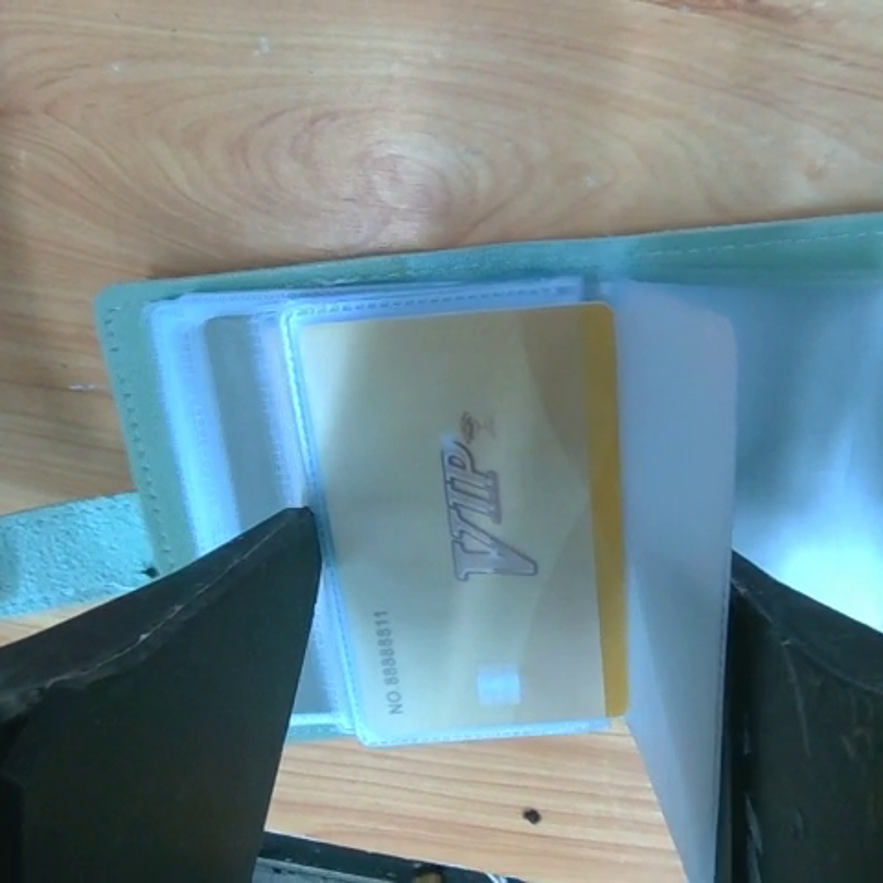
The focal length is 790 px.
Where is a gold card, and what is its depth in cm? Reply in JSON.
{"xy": [458, 403], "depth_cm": 14.0}
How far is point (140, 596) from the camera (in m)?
0.10
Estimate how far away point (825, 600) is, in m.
0.16
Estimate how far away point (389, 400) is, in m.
0.14
